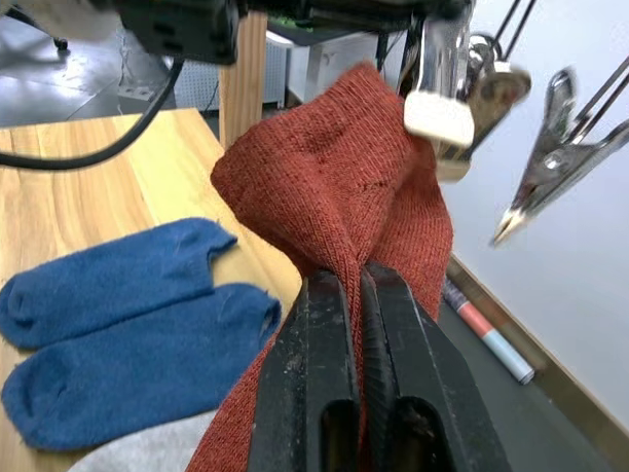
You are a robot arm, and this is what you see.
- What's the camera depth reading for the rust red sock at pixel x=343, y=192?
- About 10.4 centimetres
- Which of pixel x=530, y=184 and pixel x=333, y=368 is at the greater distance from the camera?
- Pixel x=530, y=184
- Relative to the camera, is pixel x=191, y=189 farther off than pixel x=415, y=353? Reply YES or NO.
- YES
